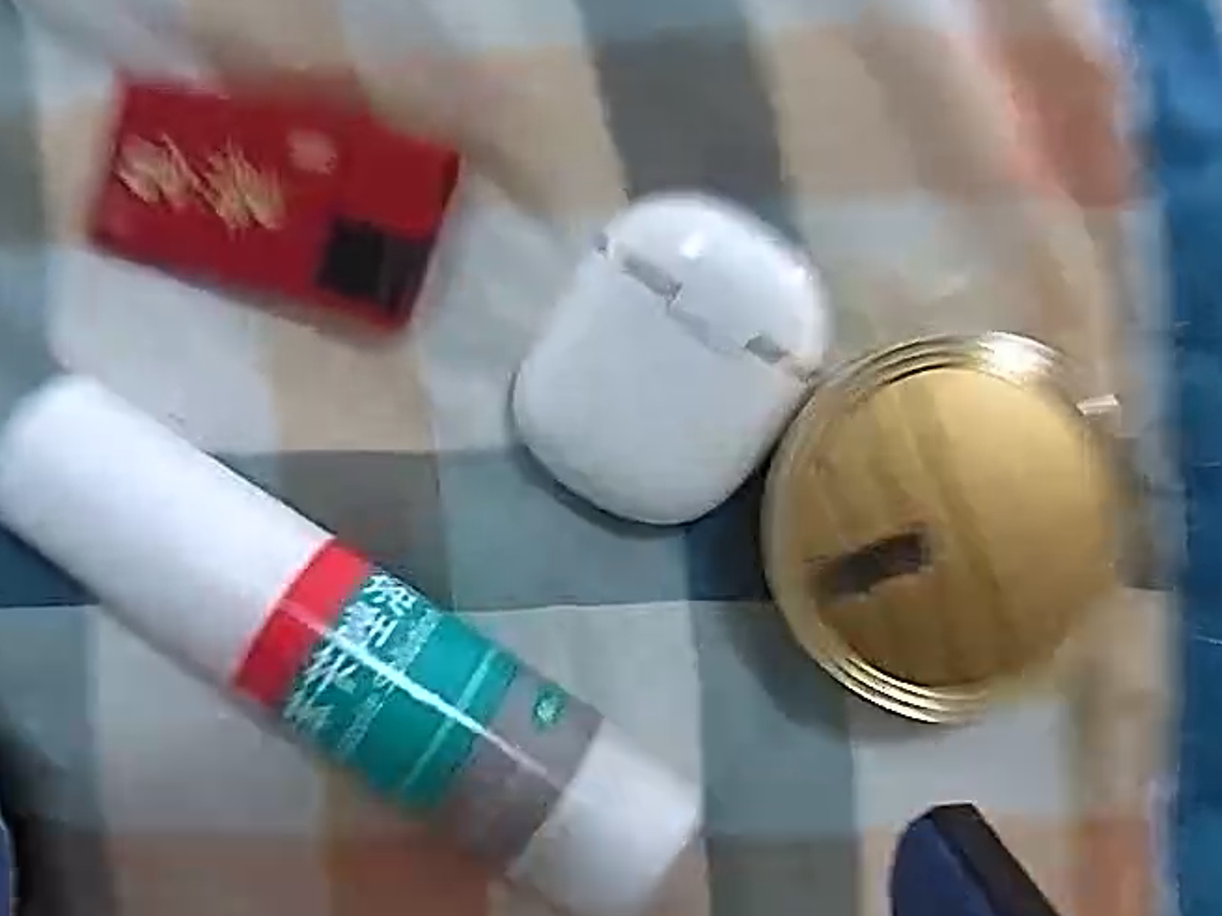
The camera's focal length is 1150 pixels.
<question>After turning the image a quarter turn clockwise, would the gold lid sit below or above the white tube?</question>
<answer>below</answer>
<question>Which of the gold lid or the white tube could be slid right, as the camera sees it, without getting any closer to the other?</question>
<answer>the gold lid</answer>
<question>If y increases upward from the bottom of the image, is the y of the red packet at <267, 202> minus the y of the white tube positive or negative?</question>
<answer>positive</answer>
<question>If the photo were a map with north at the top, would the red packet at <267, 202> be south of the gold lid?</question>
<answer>no</answer>
